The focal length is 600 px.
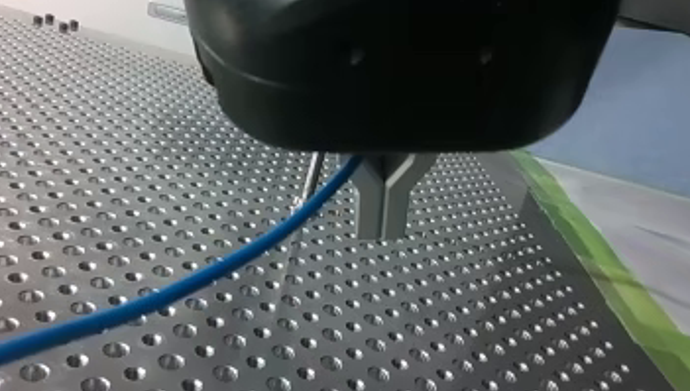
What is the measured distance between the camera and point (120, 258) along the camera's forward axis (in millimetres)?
273

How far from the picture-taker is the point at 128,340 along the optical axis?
220mm

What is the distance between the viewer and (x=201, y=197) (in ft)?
1.173

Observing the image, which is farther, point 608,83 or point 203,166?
point 608,83

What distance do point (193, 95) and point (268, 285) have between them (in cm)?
33.1

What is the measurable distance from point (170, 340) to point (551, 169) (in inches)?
22.06

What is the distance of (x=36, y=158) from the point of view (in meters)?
0.347

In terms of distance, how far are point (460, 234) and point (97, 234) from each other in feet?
0.780

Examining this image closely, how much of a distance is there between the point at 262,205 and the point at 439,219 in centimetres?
13.7

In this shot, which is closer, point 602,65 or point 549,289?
point 549,289

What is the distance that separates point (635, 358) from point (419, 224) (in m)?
0.154

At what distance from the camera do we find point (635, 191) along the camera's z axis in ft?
2.376

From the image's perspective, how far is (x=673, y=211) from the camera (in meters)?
0.697

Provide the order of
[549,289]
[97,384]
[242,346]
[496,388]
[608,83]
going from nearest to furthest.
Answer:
[97,384], [242,346], [496,388], [549,289], [608,83]

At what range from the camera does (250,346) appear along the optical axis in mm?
237

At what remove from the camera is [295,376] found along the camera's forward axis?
228 mm

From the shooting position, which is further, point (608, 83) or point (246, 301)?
point (608, 83)

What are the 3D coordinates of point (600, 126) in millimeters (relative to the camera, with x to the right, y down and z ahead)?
(411, -111, 976)

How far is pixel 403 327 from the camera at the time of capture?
0.928 ft

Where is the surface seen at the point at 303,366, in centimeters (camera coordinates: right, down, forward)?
(-1.6, 6.8, 23.5)

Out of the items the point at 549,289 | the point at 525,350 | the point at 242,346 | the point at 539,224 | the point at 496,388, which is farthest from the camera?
the point at 539,224

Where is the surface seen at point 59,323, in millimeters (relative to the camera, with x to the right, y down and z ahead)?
(-106, 47, 220)

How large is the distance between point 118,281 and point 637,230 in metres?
0.485
